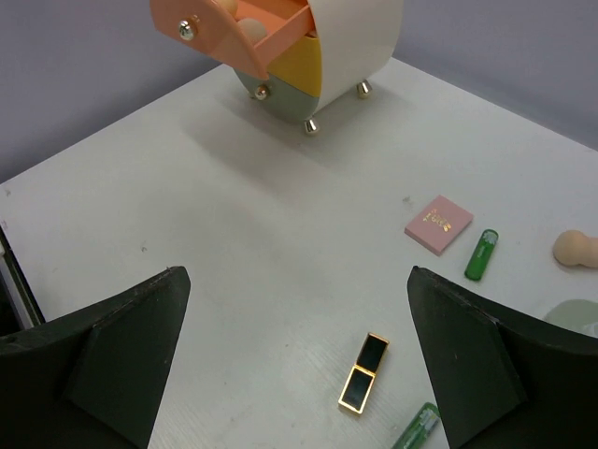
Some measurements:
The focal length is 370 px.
40 mm of clearance, enough for the pink square?
(A) No (B) Yes
Answer:
(A) No
Estimate the camera's range to the green tube at <476, 267>.
(A) 412 mm (B) 853 mm
Answer:
(A) 412 mm
Give me the range from the camera to the pink square.
(A) 458 mm (B) 266 mm
Answer:
(A) 458 mm
